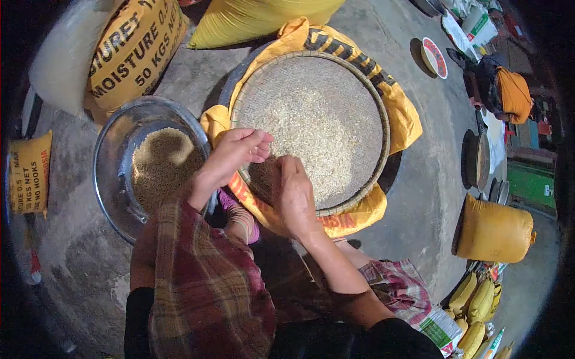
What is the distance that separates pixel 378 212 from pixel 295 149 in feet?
0.849

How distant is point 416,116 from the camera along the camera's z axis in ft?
1.308

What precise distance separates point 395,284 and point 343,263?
0.182m

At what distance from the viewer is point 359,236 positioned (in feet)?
2.089

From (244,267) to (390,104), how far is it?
50.1 cm

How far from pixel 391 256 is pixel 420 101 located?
0.723 metres

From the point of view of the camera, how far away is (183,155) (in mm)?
431

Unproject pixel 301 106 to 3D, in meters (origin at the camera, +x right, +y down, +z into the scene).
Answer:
(0.029, -0.179, 0.397)

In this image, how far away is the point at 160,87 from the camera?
41.7cm

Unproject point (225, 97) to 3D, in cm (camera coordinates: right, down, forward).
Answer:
(-12.1, -16.6, 31.3)

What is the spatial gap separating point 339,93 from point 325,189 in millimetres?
247

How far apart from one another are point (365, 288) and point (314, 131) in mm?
353

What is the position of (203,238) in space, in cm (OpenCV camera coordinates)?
(-11.5, 7.4, 22.4)

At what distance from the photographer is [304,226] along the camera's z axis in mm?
275

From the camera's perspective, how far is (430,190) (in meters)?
0.710

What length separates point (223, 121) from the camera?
31.7 cm

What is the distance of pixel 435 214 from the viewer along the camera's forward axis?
0.748 metres

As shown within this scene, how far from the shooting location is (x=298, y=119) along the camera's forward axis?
1.294 feet
